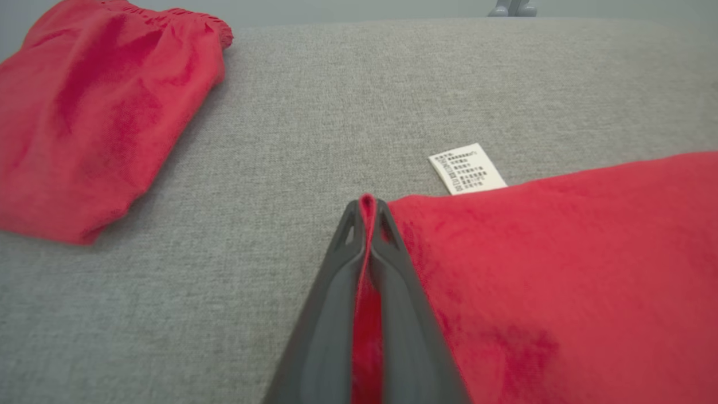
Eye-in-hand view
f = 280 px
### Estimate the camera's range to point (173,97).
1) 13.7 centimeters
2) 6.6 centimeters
1

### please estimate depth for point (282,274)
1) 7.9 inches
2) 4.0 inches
2

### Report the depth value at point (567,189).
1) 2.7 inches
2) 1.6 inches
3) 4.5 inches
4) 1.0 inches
3

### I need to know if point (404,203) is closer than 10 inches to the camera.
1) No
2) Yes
2

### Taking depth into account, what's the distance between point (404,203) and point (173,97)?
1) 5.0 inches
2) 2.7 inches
1

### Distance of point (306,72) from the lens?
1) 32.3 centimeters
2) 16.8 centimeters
2

